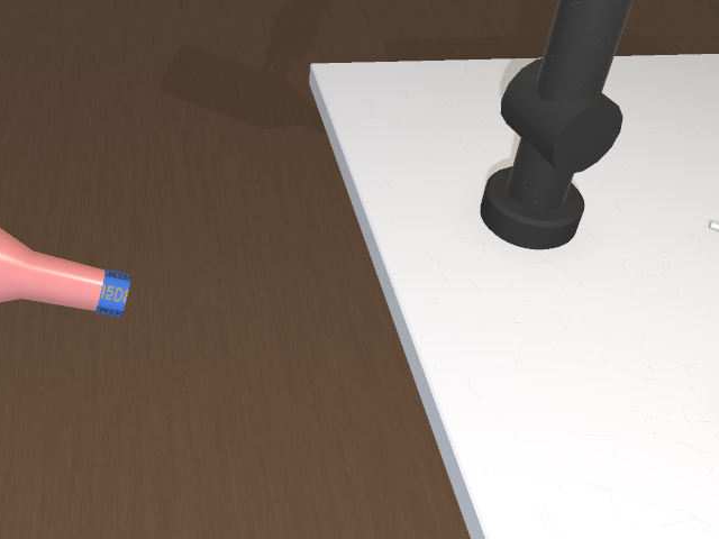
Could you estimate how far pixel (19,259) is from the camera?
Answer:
519 mm
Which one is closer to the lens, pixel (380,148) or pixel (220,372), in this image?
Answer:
pixel (380,148)
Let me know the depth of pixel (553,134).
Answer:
692 mm
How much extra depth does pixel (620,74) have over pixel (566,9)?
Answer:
406 mm
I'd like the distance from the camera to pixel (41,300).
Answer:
533 mm
